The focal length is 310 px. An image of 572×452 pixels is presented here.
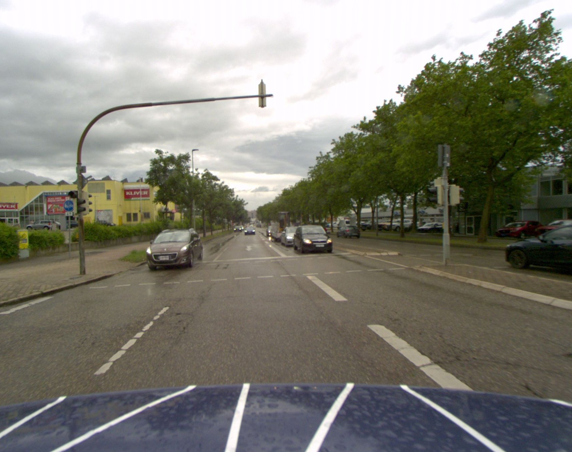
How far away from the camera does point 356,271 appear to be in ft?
35.5

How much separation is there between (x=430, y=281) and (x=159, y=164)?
58.7 ft

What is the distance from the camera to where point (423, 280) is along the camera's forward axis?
901cm

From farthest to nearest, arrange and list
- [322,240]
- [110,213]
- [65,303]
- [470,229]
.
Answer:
[110,213] > [470,229] > [322,240] > [65,303]

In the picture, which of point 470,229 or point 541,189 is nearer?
point 541,189

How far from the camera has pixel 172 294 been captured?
7.64 meters

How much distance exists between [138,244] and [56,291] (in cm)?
2033

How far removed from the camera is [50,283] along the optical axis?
352 inches

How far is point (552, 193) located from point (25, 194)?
89432 millimetres

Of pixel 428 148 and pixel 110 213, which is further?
pixel 110 213

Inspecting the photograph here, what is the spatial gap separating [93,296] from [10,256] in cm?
913

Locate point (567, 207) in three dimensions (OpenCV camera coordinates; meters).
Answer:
(25.36, -1.67, 31.84)

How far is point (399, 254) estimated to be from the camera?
54.3 ft

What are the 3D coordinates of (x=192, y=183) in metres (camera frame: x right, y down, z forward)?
(-9.17, -4.08, 28.57)

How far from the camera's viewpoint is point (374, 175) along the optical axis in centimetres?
2776

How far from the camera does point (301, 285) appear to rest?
8535 millimetres

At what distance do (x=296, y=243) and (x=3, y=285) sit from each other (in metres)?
13.6

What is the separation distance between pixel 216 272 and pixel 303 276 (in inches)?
132

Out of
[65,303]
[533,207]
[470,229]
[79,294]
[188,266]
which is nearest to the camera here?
[65,303]

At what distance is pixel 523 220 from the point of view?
34548 millimetres

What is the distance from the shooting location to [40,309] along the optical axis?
645 centimetres

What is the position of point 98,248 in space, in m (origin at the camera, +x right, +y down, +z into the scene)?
(-14.17, 1.71, 21.40)
